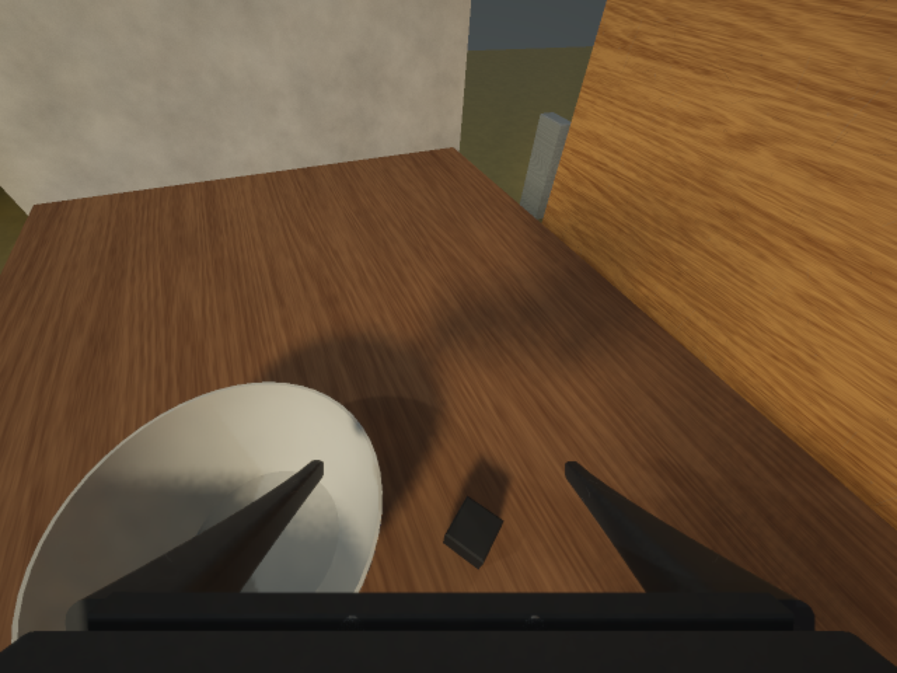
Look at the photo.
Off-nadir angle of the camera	41 deg
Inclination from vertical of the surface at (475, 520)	90 deg
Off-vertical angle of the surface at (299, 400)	13 deg
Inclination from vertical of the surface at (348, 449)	25 deg
